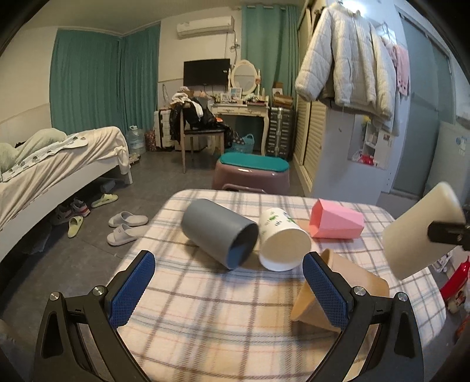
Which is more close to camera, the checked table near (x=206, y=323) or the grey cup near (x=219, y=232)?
the checked table
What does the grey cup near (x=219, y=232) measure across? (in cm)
6.5 cm
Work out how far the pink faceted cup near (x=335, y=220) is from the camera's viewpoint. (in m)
0.264 m
